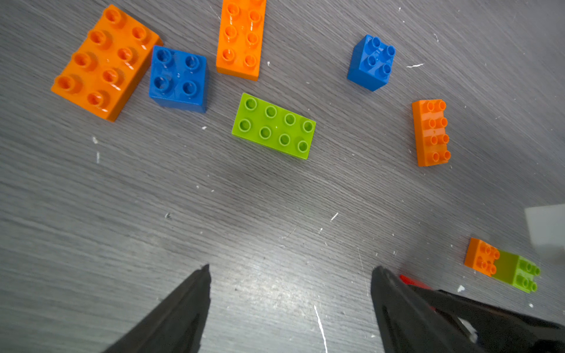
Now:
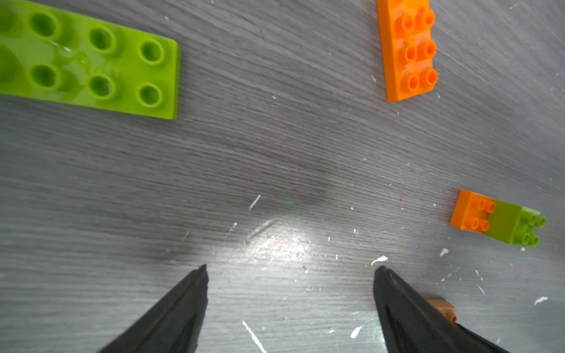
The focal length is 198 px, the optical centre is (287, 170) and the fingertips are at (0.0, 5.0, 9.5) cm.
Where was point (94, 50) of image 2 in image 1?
[286, 124]
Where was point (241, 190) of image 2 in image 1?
[328, 207]
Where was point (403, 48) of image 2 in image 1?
[429, 136]
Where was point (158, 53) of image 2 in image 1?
[310, 127]
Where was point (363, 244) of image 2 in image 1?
[399, 265]
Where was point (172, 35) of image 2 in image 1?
[310, 117]
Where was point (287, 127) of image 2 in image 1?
[358, 173]
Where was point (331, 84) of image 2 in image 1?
[385, 151]
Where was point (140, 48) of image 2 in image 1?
[304, 125]
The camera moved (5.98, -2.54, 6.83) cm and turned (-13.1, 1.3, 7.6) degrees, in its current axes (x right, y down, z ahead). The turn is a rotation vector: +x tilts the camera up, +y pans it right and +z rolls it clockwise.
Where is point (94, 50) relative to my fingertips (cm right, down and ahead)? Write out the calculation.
Same point in image 1: (286, 124)
Lens distortion: small
With the camera's turn undone = (286, 124) rotated by (13.1, -1.3, -7.6) degrees = (271, 74)
Disparity in x = 271 − 94 = 177 px
Pixels from centre = 271 − 287 = -16 px
Depth = (focal length × move right − pixels from centre × move ahead) ÷ disparity = (198 × 5.98 − (-16) × 6.83) ÷ 177 = (1184.04 − (-109.28)) ÷ 177 = 1293.32 ÷ 177 = 7.3 cm
Right of the camera ≈ -7.1 cm
Down from the camera ≈ -4.1 cm
From the fingertips = (right, down, depth) − fingertips = (-7.1, -4.1, 7.3) − (0.0, 5.0, 9.5) = (-7.1, -9.1, -2.2) cm
Between the fingers? no
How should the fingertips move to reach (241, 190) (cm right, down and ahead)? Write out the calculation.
Same point in image 1: (328, 207)
Lens distortion: small
With the camera's turn undone = (328, 207) rotated by (13.1, -1.3, -7.6) degrees = (324, 156)
Disparity in x = 324 − 241 = 83 px
Pixels from centre = 324 − 287 = 37 px
Depth = (focal length × move right − pixels from centre × move ahead) ÷ disparity = (198 × 5.98 − 37 × 6.83) ÷ 83 = (1184.04 − 252.71) ÷ 83 = 931.33 ÷ 83 = 11.2 cm
Right of the camera = (x − centre x) × depth ÷ focal length = (241 − 287) × 11.2 ÷ 198 = -2.6 cm
Down from the camera = (y − centre y) × depth ÷ focal length = (190 − 170) × 11.2 ÷ 198 = 1.1 cm
From the fingertips = (right, down, depth) − fingertips = (-2.6, 1.1, 11.2) − (0.0, 5.0, 9.5) = (-2.6, -3.9, 1.7) cm
Between the fingers? no
